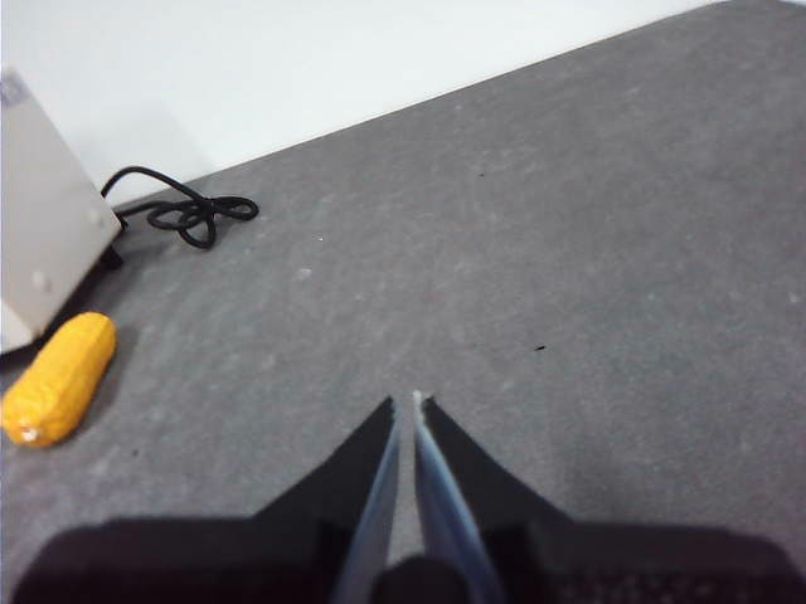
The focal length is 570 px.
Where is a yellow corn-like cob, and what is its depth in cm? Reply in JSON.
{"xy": [45, 403], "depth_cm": 36.0}
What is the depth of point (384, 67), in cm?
73.2
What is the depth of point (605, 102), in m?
0.556
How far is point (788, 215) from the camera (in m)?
0.334
